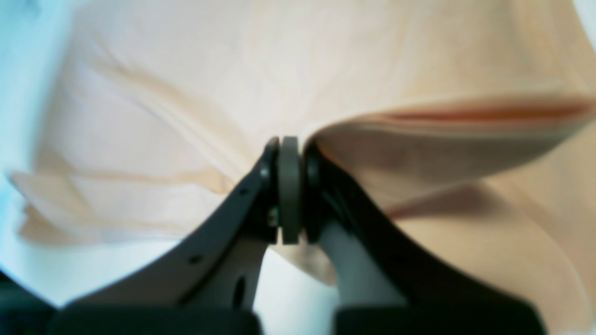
From where this photo was taken, how far away is the surface at (176, 55)?
[1] 14 centimeters
[2] 28 centimeters
2

From where this photo was taken, how far away is the surface at (201, 209)?
[1] 24 centimeters
[2] 42 centimeters
1

Range to the surface at (411, 283)?
[1] 11 centimeters
[2] 5 centimeters
2

How far back from the lens is the surface at (212, 278)?
[1] 12 centimeters
[2] 25 centimeters
[3] 5 centimeters
3

Not the pixel distance, the real one: how far is the surface at (176, 55) from the surface at (201, 209)?
[1] 10 centimeters
[2] 18 centimeters
2

What distance separates the surface at (228, 63) from the camera?
[1] 50 centimeters
[2] 25 centimeters
[3] 98 centimeters
2

How far into the scene is the surface at (220, 66), counting from the camera?
[1] 117 centimeters
[2] 55 centimeters
[3] 25 centimeters
3

Tell me how far into the scene the surface at (217, 182) sits, measured from the camera.
[1] 11 centimeters
[2] 16 centimeters
[3] 24 centimeters
3

